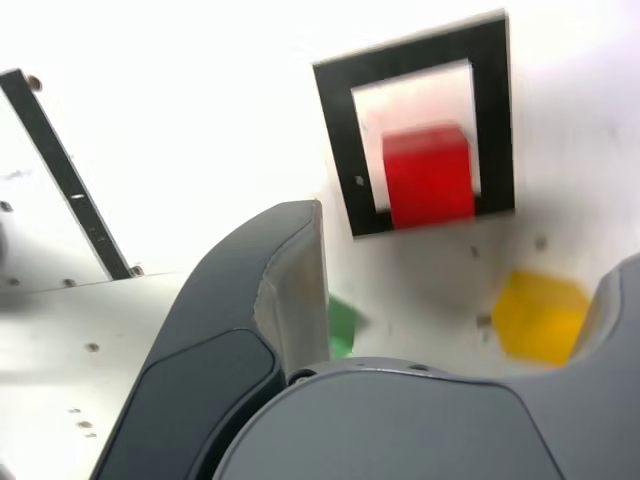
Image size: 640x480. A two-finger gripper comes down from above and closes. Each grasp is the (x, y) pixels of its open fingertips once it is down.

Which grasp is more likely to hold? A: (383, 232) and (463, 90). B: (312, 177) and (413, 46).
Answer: A

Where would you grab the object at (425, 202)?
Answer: [[367, 180], [483, 161]]

